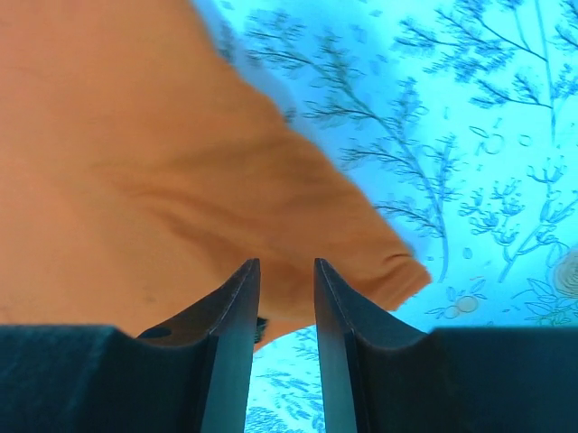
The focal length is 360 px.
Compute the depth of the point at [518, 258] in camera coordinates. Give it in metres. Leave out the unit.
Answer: 0.19
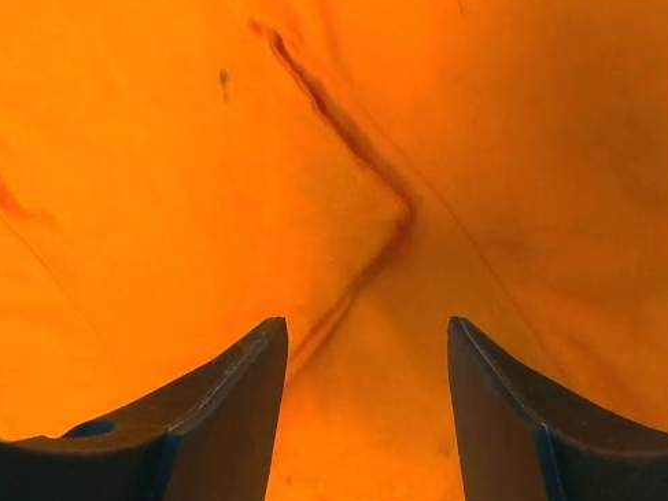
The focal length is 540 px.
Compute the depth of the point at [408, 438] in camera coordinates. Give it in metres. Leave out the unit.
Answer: 0.19
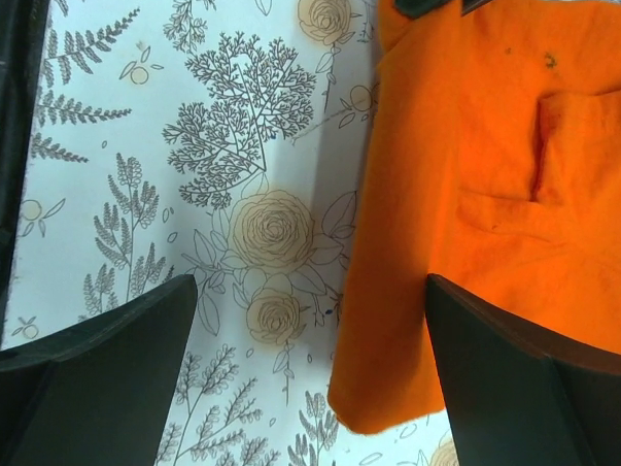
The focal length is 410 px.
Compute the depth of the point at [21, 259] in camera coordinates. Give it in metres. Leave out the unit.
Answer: 0.17
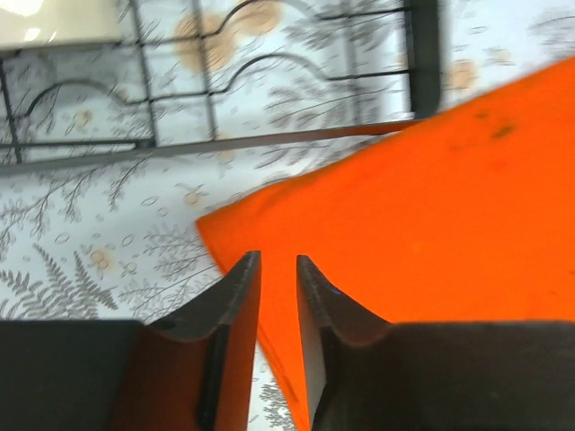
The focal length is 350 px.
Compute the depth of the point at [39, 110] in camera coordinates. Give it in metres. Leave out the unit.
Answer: 0.23
